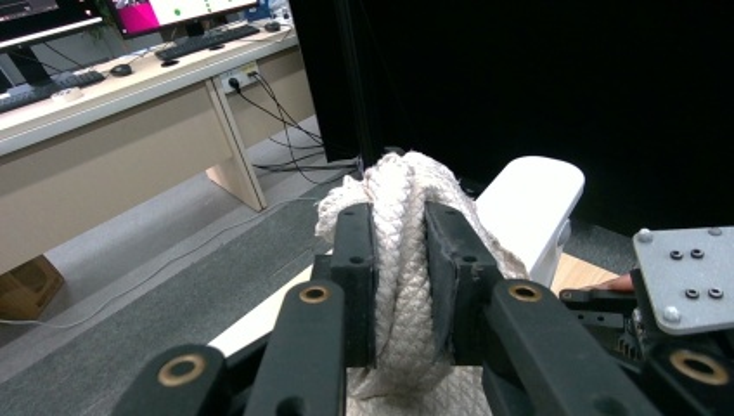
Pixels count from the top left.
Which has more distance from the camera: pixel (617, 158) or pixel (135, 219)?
Pixel (135, 219).
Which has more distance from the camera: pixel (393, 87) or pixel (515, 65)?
Pixel (393, 87).
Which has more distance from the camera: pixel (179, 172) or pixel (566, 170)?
Pixel (179, 172).
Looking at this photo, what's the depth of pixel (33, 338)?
4.7 ft.
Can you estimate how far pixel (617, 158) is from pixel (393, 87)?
2.6 ft.
